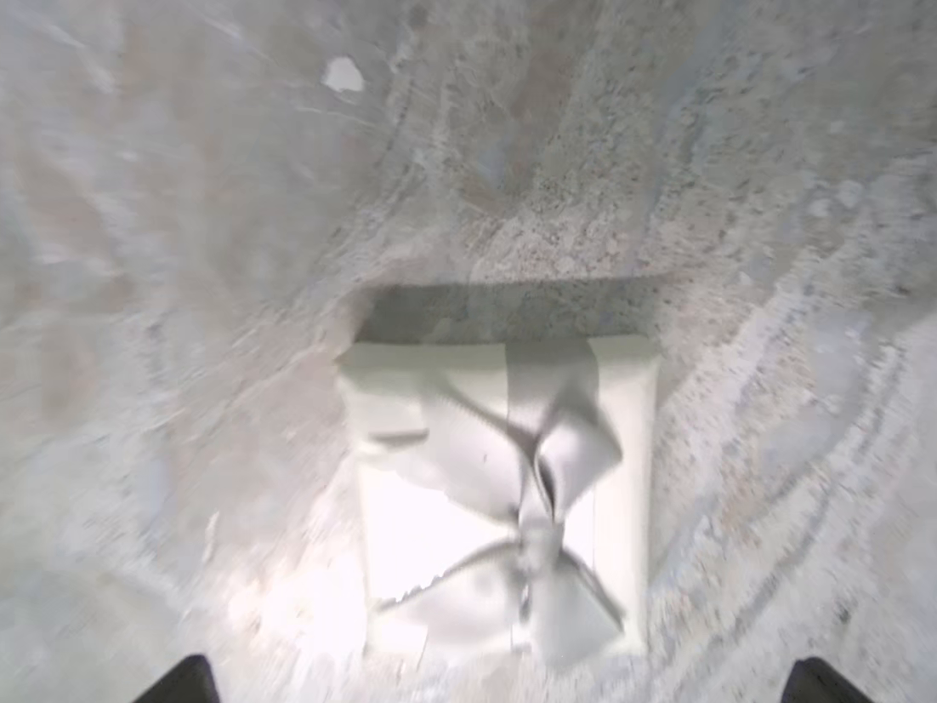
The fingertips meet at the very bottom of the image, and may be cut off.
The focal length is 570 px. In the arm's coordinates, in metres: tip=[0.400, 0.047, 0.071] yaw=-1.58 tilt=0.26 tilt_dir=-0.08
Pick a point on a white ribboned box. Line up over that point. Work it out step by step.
White ribboned box: pixel (423, 534)
Where the gripper would land: (491, 554)
Gap right in the image ≈ -0.016 m
Gap up in the image ≈ 0.005 m
Image right, in the arm's axes = (cos(yaw), sin(yaw)) = (cos(-1.58), sin(-1.58)) = (-0.009, -1.000)
Image up, in the arm's axes = (-sin(yaw), cos(yaw)) = (1.000, -0.009)
Move = gap right × image right + gap up × image up = -0.016 × (-0.009, -1.000) + 0.005 × (1.000, -0.009) = (0.005, 0.016) m
Goal = tip + move = (0.400, 0.047) + (0.005, 0.016) = (0.405, 0.063) m
Length of the move = √(0.005² + 0.016²) = 0.017 m
Lined up before the move (within 0.02 m)? 0.017 < 0.02, so yes
